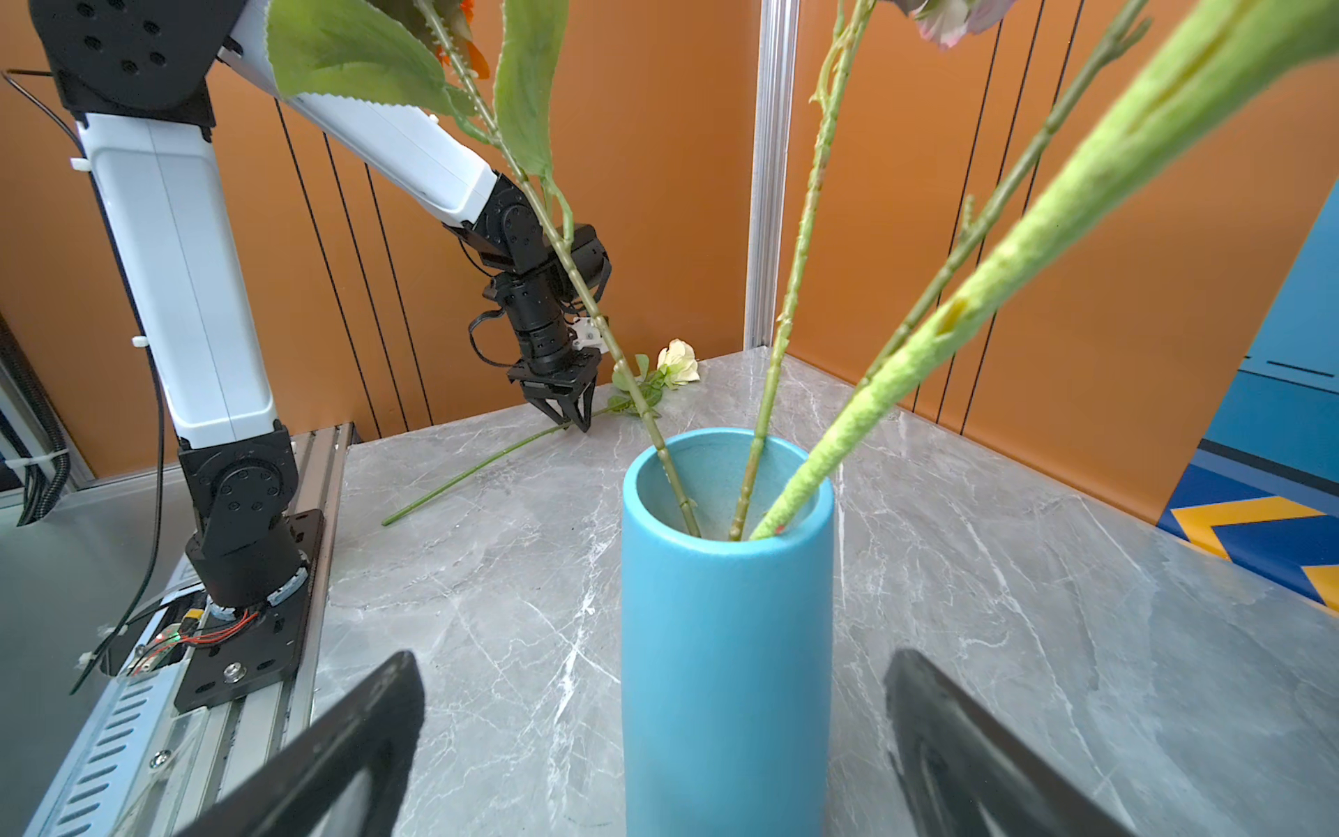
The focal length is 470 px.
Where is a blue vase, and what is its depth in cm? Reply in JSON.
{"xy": [727, 608], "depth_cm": 13.6}
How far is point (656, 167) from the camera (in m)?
0.755
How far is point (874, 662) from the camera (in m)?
0.337
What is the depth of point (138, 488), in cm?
56.2
